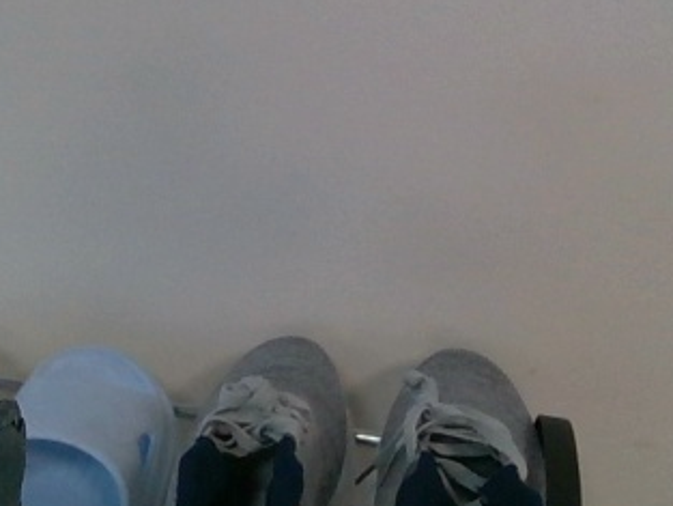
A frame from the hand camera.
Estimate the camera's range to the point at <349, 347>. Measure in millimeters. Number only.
497
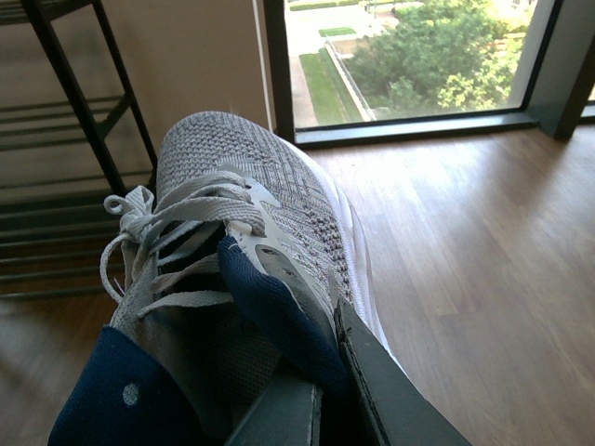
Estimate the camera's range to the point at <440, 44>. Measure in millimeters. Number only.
1223
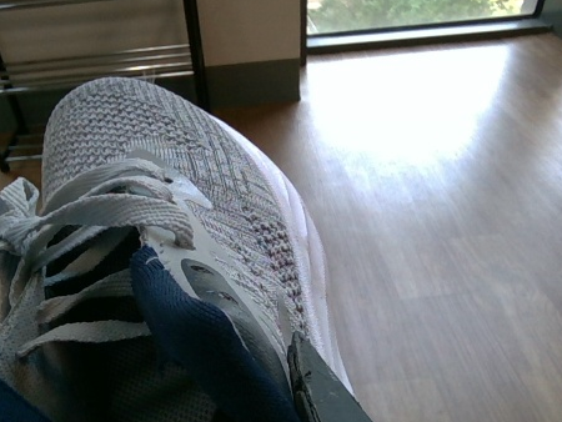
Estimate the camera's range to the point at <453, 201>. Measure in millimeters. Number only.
966
